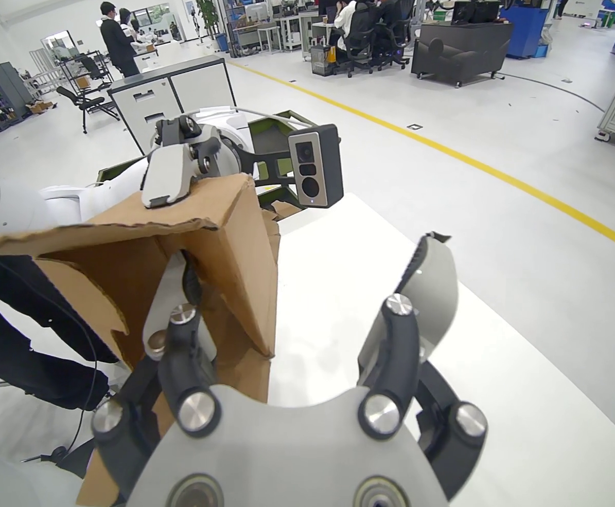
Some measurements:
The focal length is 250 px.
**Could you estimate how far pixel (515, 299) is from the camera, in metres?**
Approximately 1.186 metres

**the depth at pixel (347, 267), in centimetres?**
Approximately 62.8 centimetres

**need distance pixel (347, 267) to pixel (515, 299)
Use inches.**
Approximately 42.3 inches

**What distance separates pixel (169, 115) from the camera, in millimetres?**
Approximately 1358 millimetres

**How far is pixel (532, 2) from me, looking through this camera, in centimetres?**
Approximately 331.7 centimetres

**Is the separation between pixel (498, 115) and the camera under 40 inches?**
No

